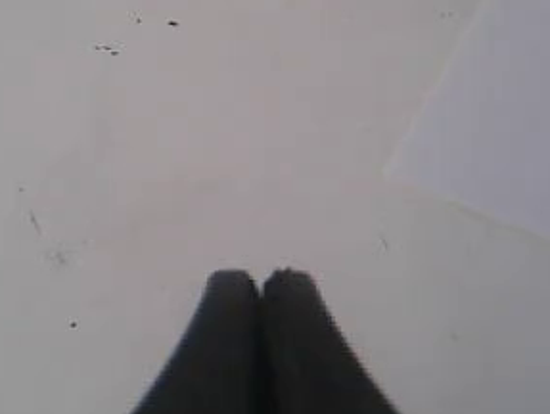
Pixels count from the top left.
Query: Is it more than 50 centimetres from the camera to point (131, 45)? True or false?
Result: False
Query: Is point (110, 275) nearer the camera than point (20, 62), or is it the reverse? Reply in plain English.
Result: Point (110, 275) sits closer.
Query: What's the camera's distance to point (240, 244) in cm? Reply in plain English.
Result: 26.1 centimetres from the camera.
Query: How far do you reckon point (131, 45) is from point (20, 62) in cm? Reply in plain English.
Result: That's roughly 3.8 centimetres.
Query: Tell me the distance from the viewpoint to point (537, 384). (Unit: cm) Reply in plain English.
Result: About 23.1 centimetres from the camera.
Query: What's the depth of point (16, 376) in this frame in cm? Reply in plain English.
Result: Roughly 24.6 centimetres.
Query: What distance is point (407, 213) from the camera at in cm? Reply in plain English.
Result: It's about 26.2 centimetres away.
